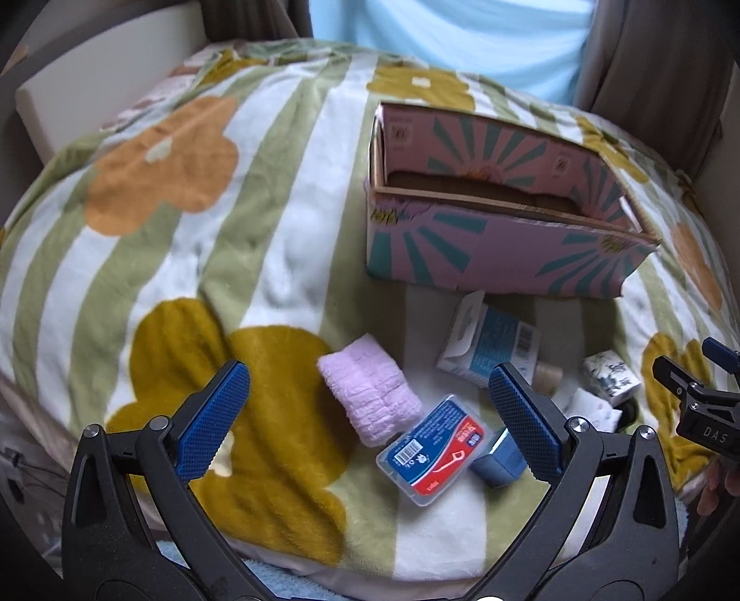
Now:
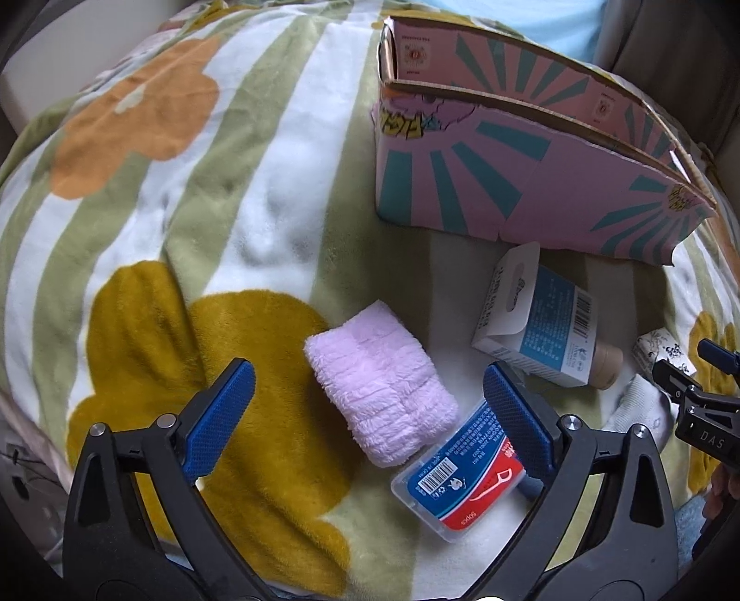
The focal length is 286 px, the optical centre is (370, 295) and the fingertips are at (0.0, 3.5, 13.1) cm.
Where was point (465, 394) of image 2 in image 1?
[429, 397]
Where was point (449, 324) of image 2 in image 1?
[419, 350]
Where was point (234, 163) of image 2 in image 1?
[256, 223]
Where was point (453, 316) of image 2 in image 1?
[421, 344]
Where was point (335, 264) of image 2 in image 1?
[336, 308]
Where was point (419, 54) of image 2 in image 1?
[403, 133]
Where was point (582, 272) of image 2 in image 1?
[530, 309]
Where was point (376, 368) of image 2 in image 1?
[365, 376]
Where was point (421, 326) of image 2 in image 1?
[397, 350]
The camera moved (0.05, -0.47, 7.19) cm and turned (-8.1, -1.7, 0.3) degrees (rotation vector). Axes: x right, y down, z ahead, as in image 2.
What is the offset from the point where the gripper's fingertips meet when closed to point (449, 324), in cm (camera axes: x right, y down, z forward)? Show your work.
In image 1: (419, 350)
Lens distortion: small
Without the rotation = (419, 350) rotated by (8.1, 1.7, -0.3) degrees = (427, 309)
Parallax in x = 427 - 449 = -22 px
Pixels from centre = 427 - 370 = 57 px
Depth = (focal length × move right - pixels from centre × move ahead) / parallax = (286 × 0.05 - 57 × 7.19) / (-22) = (14.3 - 409.83) / (-22) = -395.53 / (-22) = 18.0 cm
Right of the camera ≈ 5.2 cm
Down from the camera ≈ 1.9 cm
Offset = (right, down, depth) - fingertips = (5.2, 1.9, 18.0) - (0.0, 3.5, 13.1) = (5.2, -1.6, 4.9) cm
If I closed now, would that point be between the fingertips? no
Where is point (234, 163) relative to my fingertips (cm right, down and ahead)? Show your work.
In image 1: (256, 223)
Lens distortion: too large to triangulate
Depth ≈ 20.5 cm
Right of the camera ≈ -11.5 cm
Down from the camera ≈ -11.2 cm
Offset = (right, down, depth) - fingertips = (-11.5, -11.2, 20.5) - (0.0, 3.5, 13.1) = (-11.5, -14.7, 7.4) cm
If I closed now, would that point be between the fingertips? no
